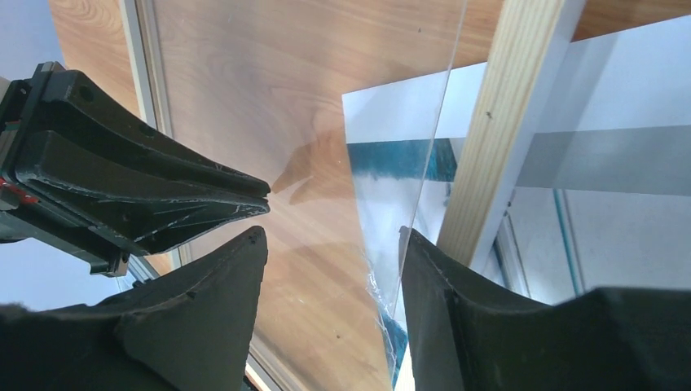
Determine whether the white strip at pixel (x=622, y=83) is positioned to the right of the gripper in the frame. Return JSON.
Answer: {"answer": true}
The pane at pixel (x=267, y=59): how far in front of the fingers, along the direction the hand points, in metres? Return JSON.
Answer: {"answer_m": 0.126}
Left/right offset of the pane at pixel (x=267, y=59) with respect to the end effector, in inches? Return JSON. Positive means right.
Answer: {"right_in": -1.6}
